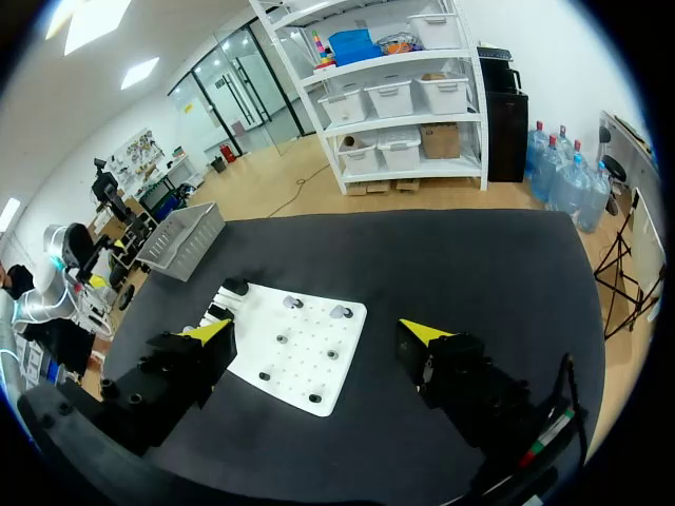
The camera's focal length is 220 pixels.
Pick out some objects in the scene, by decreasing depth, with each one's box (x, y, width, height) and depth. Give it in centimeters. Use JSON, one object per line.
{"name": "white storage bin", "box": [338, 134, 42, 41], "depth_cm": 153.9}
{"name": "white storage bin", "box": [378, 126, 43, 46], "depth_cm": 133.8}
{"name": "cardboard box", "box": [420, 123, 40, 36], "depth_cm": 129.1}
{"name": "white metal shelf", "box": [342, 153, 139, 30], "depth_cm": 129.0}
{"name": "white storage bin", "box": [317, 83, 50, 43], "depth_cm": 124.5}
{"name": "white metal shelf", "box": [325, 105, 156, 32], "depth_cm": 110.4}
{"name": "white storage bin", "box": [364, 75, 49, 43], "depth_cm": 108.9}
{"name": "white storage bin", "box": [416, 73, 52, 41], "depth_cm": 89.5}
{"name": "gray plastic basket", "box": [137, 202, 88, 79], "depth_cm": 68.7}
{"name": "white perforated board", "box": [217, 284, 150, 132], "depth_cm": 27.7}

